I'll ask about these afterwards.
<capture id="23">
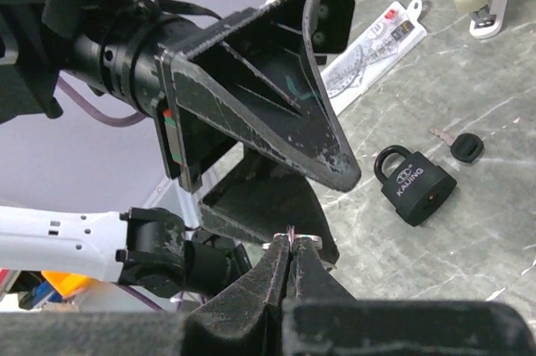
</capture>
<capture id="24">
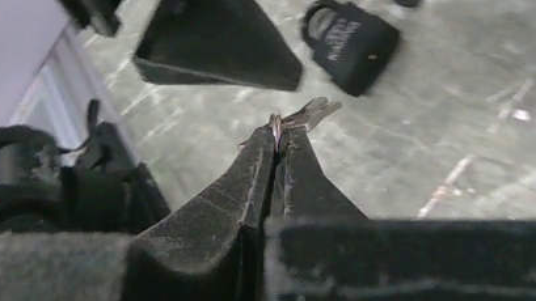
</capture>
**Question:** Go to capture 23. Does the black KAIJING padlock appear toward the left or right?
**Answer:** right

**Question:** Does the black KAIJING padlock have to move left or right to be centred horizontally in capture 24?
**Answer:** left

